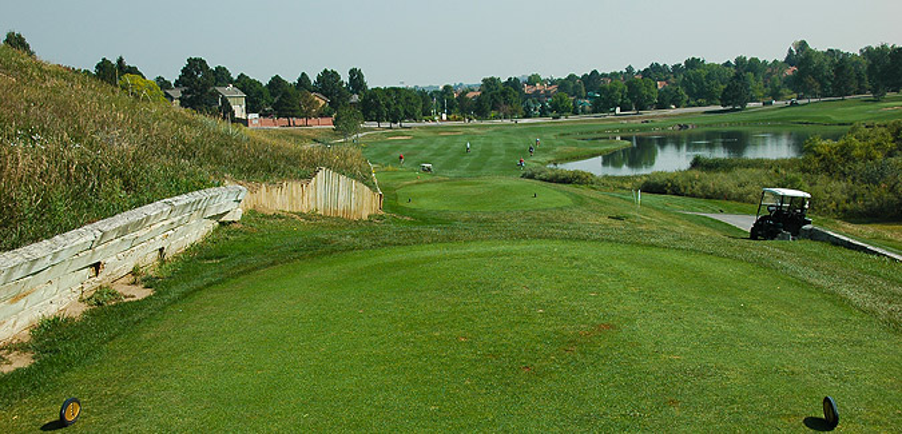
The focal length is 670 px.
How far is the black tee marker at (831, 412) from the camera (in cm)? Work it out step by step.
Edge pixels: (827, 396), (834, 428)
True span across the view ≈ 27.6 cm
Span in the image = √((834 − 827)² + (428 − 396)²) = 33 px
Distance from the camera = focal length × true span / span in the image = 670 × 27.6 / 33 = 560.4 cm
